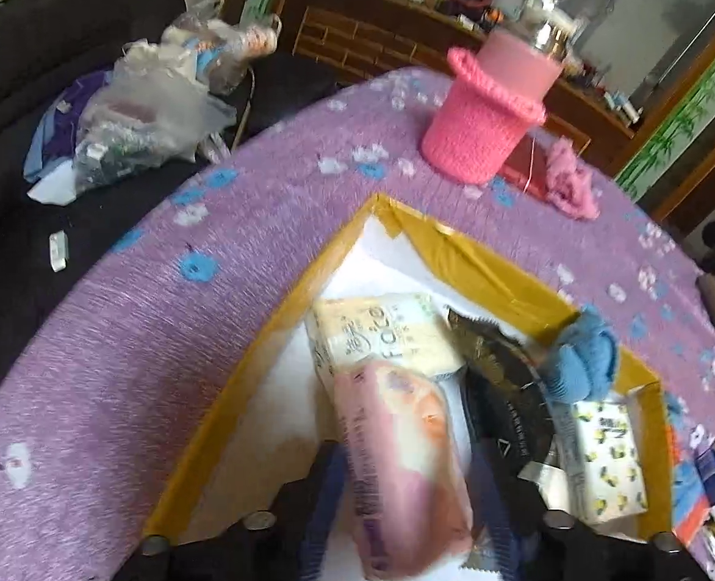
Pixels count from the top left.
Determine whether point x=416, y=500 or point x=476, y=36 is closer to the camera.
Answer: Going with point x=416, y=500.
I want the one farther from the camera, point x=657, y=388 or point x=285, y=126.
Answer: The farther one is point x=285, y=126.
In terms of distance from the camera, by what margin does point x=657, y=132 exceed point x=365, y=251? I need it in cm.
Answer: Around 69 cm, I think.
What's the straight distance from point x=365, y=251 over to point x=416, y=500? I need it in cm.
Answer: I'd say 14 cm.
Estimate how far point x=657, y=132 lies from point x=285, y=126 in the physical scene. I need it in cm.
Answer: They're about 128 cm apart.
